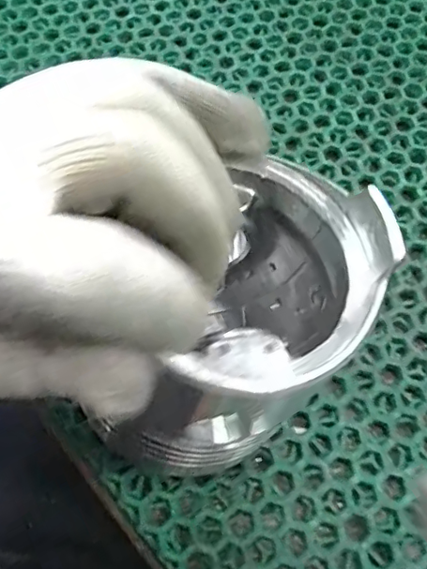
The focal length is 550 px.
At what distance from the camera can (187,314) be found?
0.422 feet

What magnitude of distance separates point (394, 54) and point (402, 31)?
19 mm

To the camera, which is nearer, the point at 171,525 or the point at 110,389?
the point at 110,389

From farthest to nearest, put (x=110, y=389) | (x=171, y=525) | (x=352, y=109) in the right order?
(x=352, y=109)
(x=171, y=525)
(x=110, y=389)

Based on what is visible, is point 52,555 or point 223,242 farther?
point 52,555

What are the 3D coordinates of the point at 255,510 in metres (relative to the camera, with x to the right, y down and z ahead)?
(0.016, 0.085, 0.215)

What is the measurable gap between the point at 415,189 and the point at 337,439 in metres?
0.13

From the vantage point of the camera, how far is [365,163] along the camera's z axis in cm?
27.0

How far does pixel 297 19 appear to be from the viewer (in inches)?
12.19

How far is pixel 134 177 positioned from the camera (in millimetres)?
121

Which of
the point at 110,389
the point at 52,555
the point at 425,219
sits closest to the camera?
the point at 110,389

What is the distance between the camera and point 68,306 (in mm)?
110

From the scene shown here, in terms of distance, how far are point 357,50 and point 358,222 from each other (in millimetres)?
178

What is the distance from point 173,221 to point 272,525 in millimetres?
139

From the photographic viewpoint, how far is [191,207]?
0.423ft

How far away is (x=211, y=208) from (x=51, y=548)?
32.7 centimetres

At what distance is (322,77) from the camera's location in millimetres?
292

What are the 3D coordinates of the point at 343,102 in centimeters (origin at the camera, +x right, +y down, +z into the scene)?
(7.0, -9.8, 28.5)

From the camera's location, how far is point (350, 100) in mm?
284

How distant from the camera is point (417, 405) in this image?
226 millimetres

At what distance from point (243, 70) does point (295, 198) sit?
148mm

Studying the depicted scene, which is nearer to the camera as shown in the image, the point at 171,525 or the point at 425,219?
the point at 171,525

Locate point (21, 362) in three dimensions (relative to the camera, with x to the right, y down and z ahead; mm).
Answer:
(-46, 18, 134)
